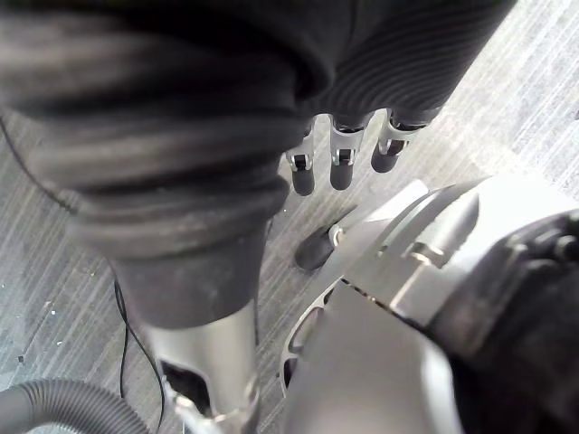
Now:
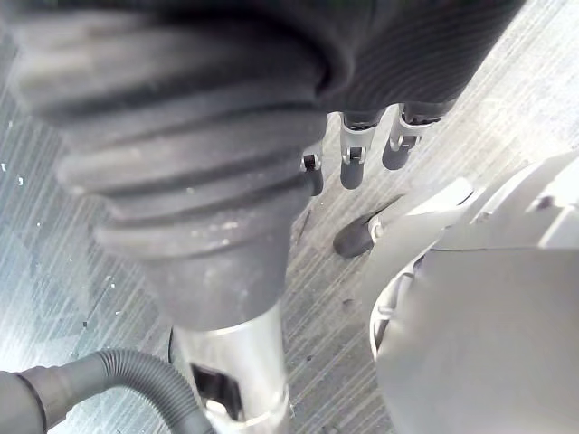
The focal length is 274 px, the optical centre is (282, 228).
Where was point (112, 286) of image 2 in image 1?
[52, 313]
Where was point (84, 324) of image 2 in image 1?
[20, 358]
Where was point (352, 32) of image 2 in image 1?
on the gripper
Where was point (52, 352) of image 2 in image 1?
out of view
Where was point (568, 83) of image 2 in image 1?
[506, 91]
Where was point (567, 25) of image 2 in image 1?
[503, 38]
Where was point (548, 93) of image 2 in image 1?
[488, 101]
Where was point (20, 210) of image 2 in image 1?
out of view
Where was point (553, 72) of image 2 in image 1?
[491, 82]
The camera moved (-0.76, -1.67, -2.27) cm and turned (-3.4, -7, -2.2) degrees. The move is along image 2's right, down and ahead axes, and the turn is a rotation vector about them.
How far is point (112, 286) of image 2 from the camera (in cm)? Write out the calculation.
In image 1: (52, 313)
Lens distortion: small
With the camera's turn undone = (52, 313) rotated by (3.4, 7, 2.2) degrees = (104, 282)
Disparity in x = 104 − 112 = -8 px, too small to triangulate
Depth by eye ≈ 79.0 cm
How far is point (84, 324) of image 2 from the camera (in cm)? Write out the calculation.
In image 1: (20, 358)
Lens distortion: small
With the camera's turn undone = (20, 358) rotated by (3.4, 7, 2.2) degrees = (79, 319)
Disparity in x = 79 − 84 = -5 px, too small to triangulate
Depth by eye ≈ 84.4 cm
